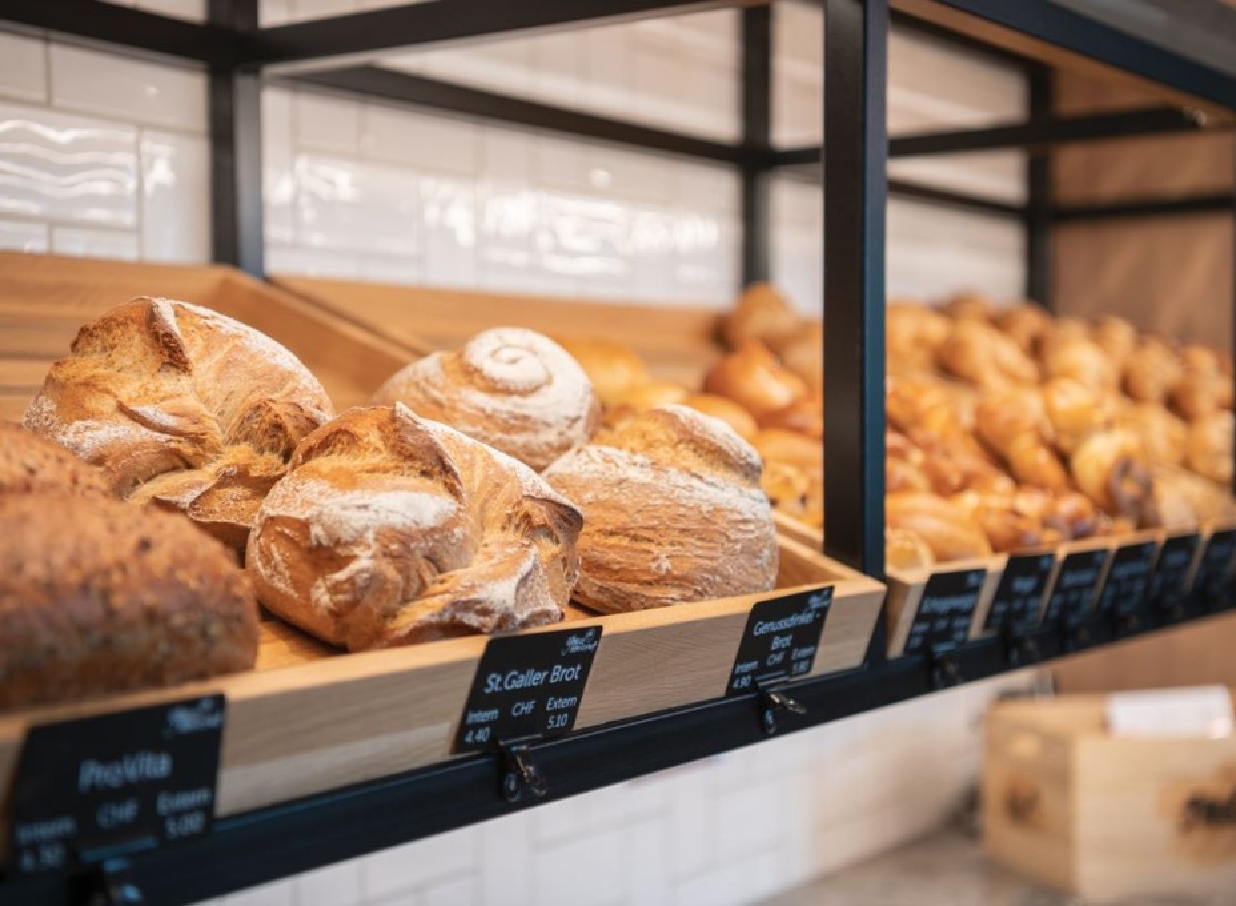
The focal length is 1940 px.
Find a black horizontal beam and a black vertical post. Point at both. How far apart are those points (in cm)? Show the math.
Black horizontal beam: at (506, 109), depth ≈ 185.9 cm
Black vertical post: at (1039, 196), depth ≈ 286.1 cm
Difference in the image plane ≈ 72.9 cm
Depth difference = 286.1 - 185.9 = 100.2 cm
Total distance = √(difference in the image plane² + depth difference²) = √(72.9² + 100.2²) = 123.9 cm
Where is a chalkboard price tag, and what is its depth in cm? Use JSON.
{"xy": [116, 784], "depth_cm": 92.3}
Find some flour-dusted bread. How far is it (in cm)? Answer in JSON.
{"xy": [412, 536], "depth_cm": 103.8}
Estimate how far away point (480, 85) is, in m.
1.859
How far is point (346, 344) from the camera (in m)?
1.459
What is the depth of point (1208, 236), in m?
2.690
